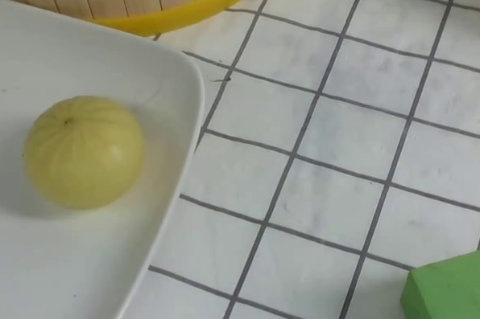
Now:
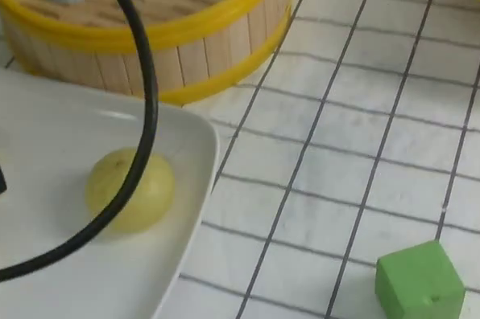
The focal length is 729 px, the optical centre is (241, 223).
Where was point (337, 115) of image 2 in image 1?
[360, 56]
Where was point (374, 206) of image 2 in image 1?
[404, 183]
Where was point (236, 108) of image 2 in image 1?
[228, 40]
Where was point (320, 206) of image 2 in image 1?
[332, 179]
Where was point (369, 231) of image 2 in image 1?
[395, 218]
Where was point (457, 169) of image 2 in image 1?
out of view
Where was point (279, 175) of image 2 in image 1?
[281, 135]
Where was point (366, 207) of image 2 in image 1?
[393, 185]
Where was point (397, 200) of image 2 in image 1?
[434, 176]
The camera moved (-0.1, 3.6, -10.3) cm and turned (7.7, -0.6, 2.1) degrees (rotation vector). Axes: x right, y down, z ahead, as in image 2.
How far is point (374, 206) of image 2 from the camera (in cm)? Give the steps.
Same point in image 1: (404, 183)
Lens distortion: small
Corrected for the turn = (404, 183) rotated by (-7.7, 0.6, -2.1) degrees = (412, 275)
Shift in y = 275 - 206 = 69 px
Pixels from centre = 275 - 223 = 52 px
Depth = (focal length * move down - pixels from centre * move ahead) / shift = (729 * 3.6 - 52 * (-10.3)) / 69 = (2624.4 - (-535.6)) / 69 = 3160 / 69 = 45.8 cm
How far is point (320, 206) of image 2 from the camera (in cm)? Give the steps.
Same point in image 1: (332, 179)
Lens distortion: small
Corrected for the turn = (332, 179) rotated by (-7.7, 0.6, -2.1) degrees = (340, 274)
Shift in y = 274 - 206 = 68 px
Pixels from centre = 274 - 223 = 51 px
Depth = (focal length * move down - pixels from centre * move ahead) / shift = (729 * 3.6 - 51 * (-10.3)) / 68 = (2624.4 - (-525.3)) / 68 = 3149.7 / 68 = 46.3 cm
